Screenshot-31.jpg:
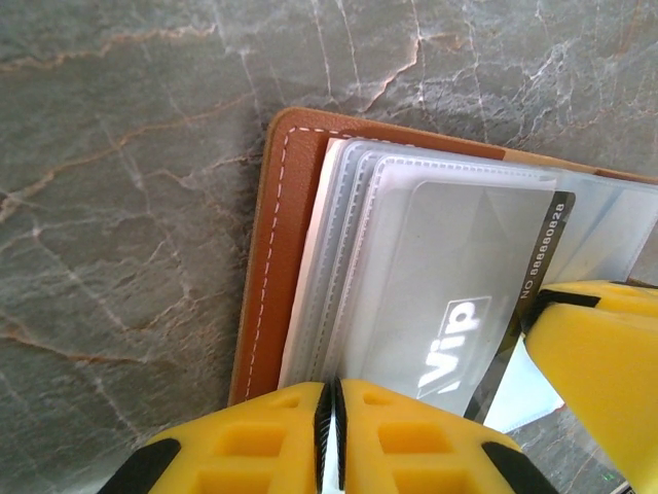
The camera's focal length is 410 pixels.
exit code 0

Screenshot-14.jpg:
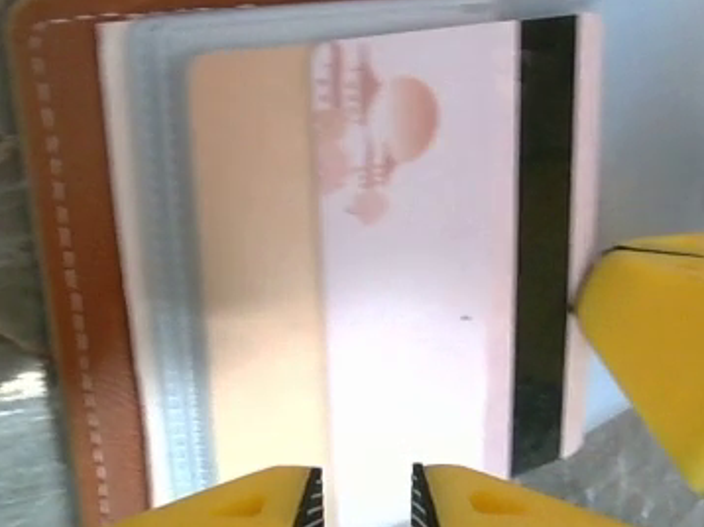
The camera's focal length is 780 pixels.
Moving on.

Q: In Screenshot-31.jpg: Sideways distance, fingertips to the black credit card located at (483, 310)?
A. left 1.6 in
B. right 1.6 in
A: B.
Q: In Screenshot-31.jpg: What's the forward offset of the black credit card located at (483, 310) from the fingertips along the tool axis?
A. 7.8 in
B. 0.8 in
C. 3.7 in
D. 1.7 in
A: B.
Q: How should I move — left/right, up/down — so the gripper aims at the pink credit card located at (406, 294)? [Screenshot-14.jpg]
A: Right 0.2 in / up 0.3 in
